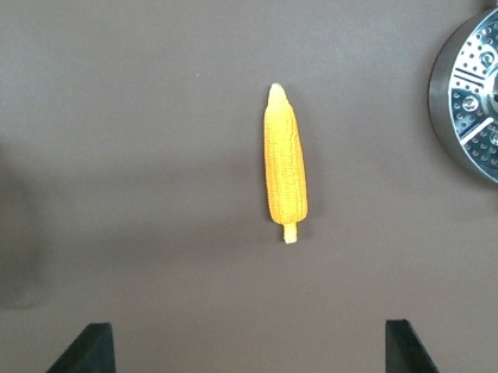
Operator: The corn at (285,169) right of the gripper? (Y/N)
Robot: Y.
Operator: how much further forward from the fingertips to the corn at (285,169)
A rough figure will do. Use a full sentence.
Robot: In the gripper's forward direction, the gap from the tips to the corn at (285,169) measures 42cm.
